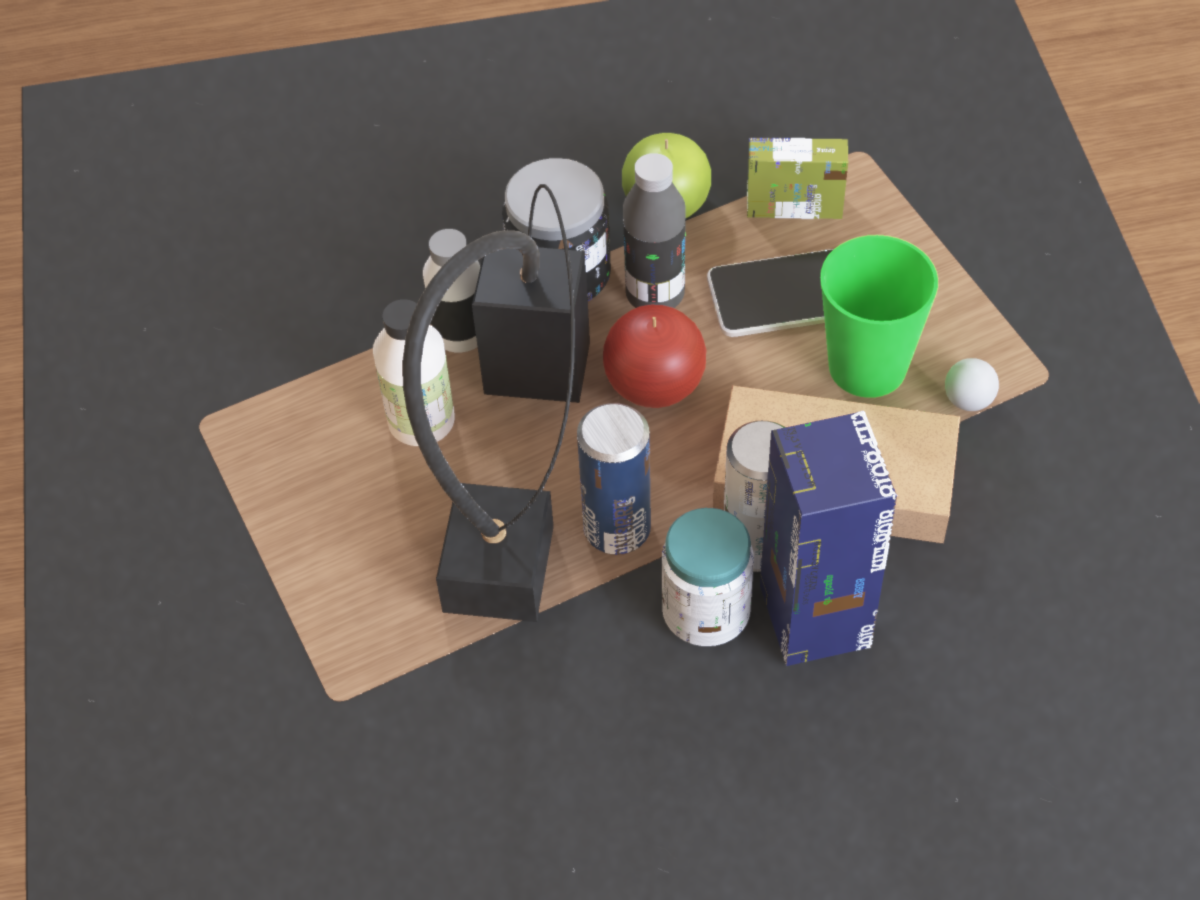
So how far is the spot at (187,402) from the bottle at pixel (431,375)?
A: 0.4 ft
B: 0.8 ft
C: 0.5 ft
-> B: 0.8 ft
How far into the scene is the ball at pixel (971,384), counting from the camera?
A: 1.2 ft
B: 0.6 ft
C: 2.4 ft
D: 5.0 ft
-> D: 5.0 ft
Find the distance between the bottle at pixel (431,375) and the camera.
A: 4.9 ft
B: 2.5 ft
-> A: 4.9 ft
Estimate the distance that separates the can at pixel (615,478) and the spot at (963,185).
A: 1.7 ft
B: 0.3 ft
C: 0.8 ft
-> A: 1.7 ft
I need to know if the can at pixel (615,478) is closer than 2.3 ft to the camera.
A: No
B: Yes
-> A: No
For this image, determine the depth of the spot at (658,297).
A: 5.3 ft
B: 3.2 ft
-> A: 5.3 ft
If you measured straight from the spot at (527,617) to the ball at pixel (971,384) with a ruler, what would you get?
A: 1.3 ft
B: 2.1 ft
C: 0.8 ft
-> A: 1.3 ft
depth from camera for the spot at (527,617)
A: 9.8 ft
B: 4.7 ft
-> B: 4.7 ft
